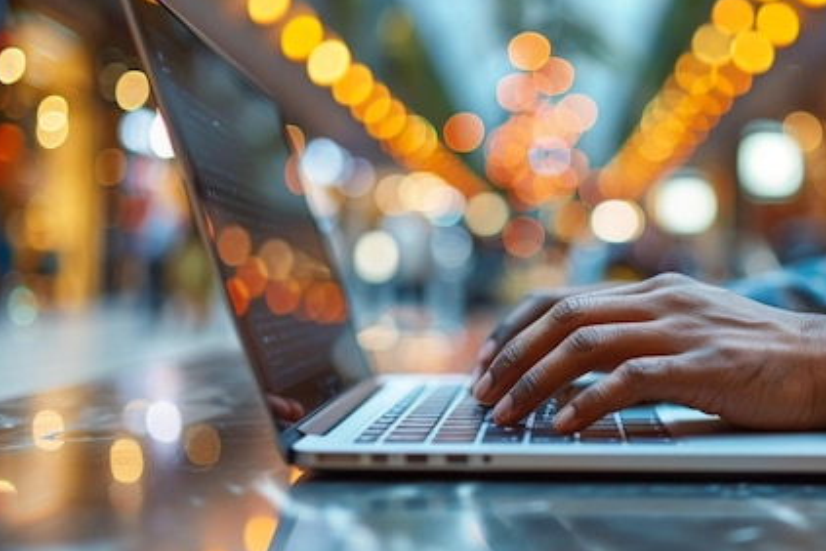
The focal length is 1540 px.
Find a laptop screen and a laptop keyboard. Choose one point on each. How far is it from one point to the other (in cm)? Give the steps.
Laptop screen: at (248, 211), depth ≈ 63.7 cm
Laptop keyboard: at (479, 424), depth ≈ 58.2 cm
Offset across the image ≈ 12.8 cm
Depth offset = 63.7 − 58.2 = 5.5 cm
Distance = √(offset across the image² + depth offset²) = √(12.8² + 5.5²) = 13.9 cm
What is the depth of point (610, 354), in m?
0.573
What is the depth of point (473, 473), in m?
0.525
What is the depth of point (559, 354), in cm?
56.9
